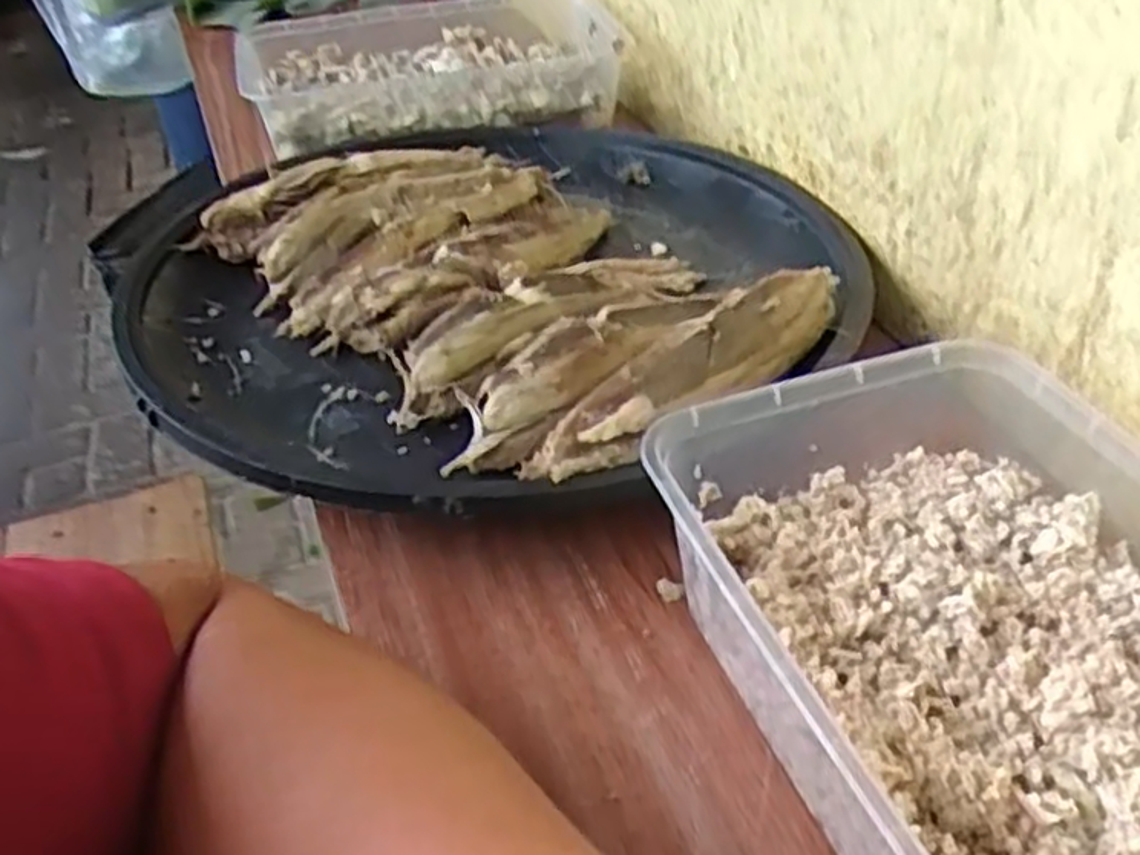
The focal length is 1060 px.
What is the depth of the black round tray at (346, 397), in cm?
55.8
